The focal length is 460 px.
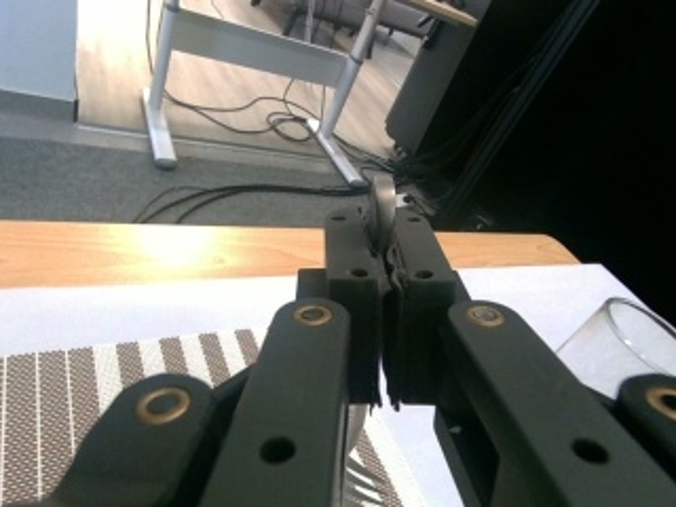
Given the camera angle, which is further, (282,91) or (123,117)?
(282,91)

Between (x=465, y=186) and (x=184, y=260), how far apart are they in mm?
1475

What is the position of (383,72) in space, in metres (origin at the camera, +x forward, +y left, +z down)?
(3.525, -0.352, -1.396)

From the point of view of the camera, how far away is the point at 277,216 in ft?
5.121

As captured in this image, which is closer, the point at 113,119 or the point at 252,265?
the point at 252,265

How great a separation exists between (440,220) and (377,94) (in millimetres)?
1553

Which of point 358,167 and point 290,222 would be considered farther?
point 358,167

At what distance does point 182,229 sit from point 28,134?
1351 millimetres

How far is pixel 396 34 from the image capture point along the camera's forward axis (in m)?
4.500

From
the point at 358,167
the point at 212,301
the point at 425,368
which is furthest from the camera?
the point at 358,167

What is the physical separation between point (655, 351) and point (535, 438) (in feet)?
0.937

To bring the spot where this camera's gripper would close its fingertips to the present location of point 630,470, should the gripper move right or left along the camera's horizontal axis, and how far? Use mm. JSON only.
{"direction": "right", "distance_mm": 25}

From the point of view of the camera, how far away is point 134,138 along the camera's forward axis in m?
1.587

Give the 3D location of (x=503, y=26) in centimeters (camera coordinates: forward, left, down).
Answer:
(148.3, -54.3, -74.3)

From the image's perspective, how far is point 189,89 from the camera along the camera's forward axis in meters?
2.022

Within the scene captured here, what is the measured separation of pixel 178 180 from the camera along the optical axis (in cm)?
150.1

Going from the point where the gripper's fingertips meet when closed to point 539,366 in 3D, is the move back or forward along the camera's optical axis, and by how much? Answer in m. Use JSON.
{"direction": "back", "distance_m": 0.044}

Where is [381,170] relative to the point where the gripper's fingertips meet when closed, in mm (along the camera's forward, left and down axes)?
(2026, -197, -384)

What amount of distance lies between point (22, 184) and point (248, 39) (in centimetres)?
92.5

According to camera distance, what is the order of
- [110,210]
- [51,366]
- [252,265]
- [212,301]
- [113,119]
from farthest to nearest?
[113,119] > [110,210] > [252,265] > [212,301] > [51,366]

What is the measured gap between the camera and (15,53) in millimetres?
1330

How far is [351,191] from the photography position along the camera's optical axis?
6.204 feet

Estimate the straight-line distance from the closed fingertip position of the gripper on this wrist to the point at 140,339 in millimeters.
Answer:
196

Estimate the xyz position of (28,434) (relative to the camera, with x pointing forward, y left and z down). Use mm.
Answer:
(200, 135, 79)

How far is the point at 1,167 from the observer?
124.6 centimetres

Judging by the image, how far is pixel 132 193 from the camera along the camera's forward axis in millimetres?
1375

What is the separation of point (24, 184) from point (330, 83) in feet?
3.974
